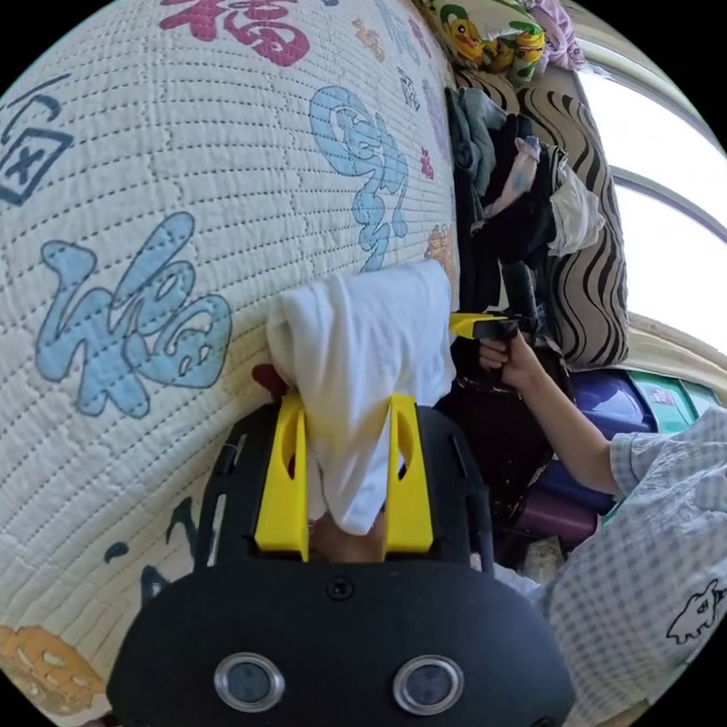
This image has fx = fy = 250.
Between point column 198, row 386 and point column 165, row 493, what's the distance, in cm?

about 5.8 cm

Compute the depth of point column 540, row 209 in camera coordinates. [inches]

about 18.9 in

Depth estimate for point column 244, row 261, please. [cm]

about 11.1 cm

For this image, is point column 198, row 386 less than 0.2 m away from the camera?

yes

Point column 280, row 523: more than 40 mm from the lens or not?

yes

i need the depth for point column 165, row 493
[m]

about 0.089 m

